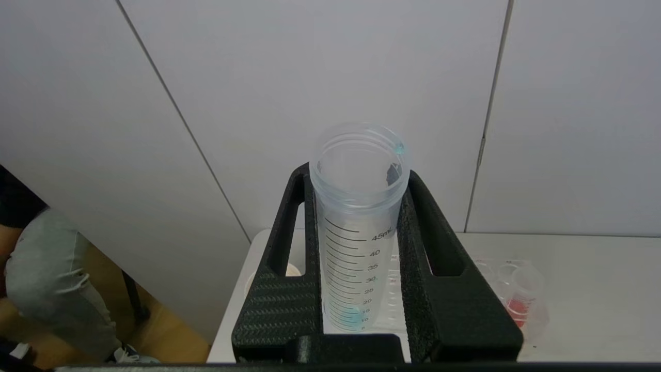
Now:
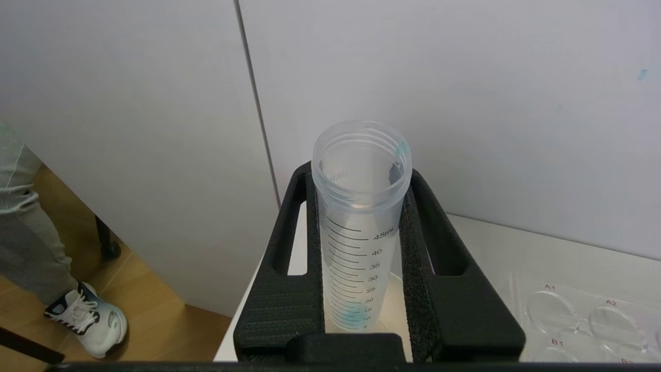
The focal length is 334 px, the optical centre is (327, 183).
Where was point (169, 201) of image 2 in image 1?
[184, 258]
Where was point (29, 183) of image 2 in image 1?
[82, 266]
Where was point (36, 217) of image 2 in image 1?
[91, 291]
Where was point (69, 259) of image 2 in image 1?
[114, 323]
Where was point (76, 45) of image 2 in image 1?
[122, 179]
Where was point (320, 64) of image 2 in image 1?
[246, 172]
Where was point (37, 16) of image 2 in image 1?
[102, 170]
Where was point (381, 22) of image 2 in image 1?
[265, 153]
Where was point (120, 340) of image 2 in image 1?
out of view
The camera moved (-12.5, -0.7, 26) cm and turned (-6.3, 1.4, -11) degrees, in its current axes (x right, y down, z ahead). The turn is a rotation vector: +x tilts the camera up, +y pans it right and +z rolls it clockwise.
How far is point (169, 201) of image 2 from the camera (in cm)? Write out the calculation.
Same point in image 1: (184, 258)
Lens distortion: small
With the camera's turn undone = (184, 258) rotated by (6.3, -1.4, 11) degrees = (168, 192)
Disparity in y = 192 - 201 = -9 px, too small to triangulate
Estimated depth ≈ 55.2 cm
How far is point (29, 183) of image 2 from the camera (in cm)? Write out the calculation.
Same point in image 1: (82, 266)
Lens distortion: small
With the camera's turn undone = (82, 266) rotated by (6.3, -1.4, 11) degrees = (65, 180)
Disparity in x = 65 - 29 = 36 px
Pixels from centre = 65 - 327 = -262 px
Depth = (focal length * move right - pixels from centre * move ahead) / disparity = (334 * (-12.5) - (-262) * 26) / 36 = (-4175 - (-6812)) / 36 = 2637 / 36 = 73.2 cm
